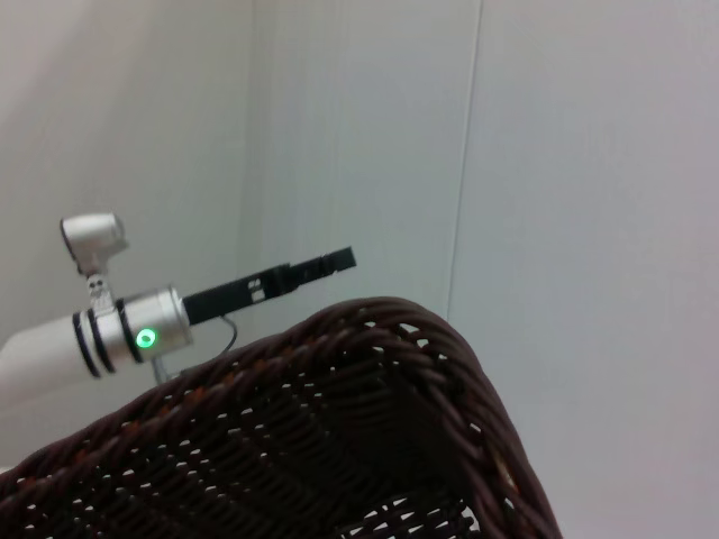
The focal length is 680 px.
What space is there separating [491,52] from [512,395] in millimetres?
314

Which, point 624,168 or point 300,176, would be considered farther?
point 300,176

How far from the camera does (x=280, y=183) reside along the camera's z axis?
2.567 ft

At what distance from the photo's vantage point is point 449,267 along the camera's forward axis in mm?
653

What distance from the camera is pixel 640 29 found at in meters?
0.543

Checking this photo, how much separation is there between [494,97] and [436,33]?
0.299 ft

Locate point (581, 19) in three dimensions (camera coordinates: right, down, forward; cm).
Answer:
(18.2, -21.4, 58.4)

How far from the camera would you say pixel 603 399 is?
57.5cm

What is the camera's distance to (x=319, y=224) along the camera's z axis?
746 mm

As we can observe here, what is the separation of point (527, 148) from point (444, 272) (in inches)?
5.51

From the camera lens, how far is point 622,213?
0.549m

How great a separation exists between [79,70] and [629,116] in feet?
1.616

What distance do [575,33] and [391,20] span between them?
0.620 feet

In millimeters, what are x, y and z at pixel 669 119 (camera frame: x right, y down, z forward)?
(228, -115, 519)

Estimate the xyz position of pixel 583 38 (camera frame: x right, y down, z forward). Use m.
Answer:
(0.183, -0.197, 0.581)

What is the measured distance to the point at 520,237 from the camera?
24.01 inches

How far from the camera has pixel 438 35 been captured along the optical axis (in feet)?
2.118

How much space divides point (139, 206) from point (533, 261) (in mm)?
405

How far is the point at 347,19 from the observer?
0.721m

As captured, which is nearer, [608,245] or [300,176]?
[608,245]
